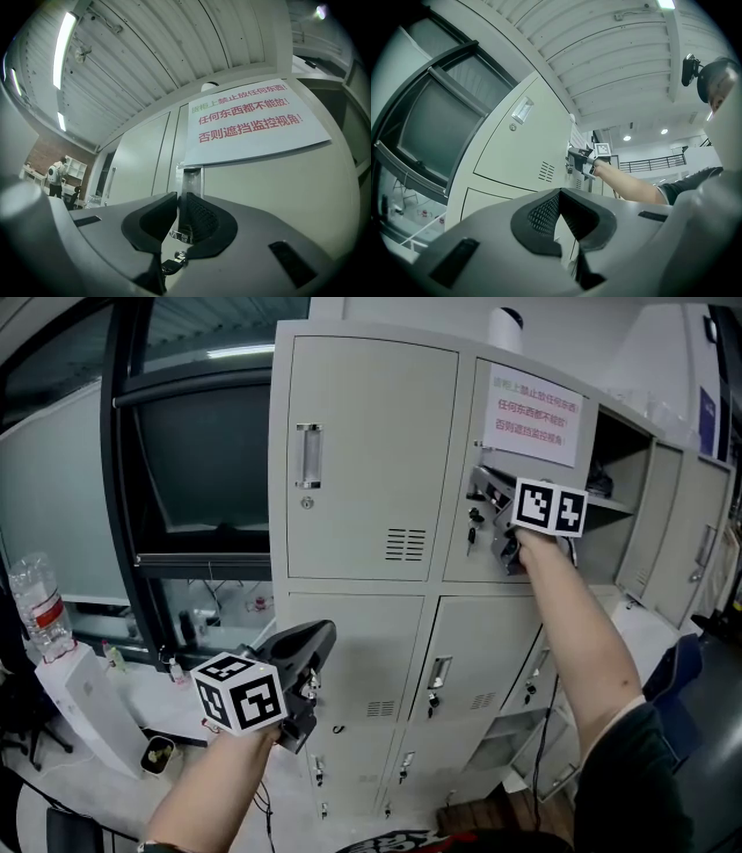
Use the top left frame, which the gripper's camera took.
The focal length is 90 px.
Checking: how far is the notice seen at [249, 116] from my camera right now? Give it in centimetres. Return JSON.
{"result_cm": 10.6}
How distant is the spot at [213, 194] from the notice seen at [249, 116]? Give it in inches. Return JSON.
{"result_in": 4.6}
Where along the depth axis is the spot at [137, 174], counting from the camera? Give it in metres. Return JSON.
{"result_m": 0.174}
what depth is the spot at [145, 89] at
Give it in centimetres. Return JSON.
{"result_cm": 111.1}
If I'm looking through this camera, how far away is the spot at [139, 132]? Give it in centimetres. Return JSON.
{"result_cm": 26.9}
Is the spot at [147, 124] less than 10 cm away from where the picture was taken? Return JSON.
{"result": false}
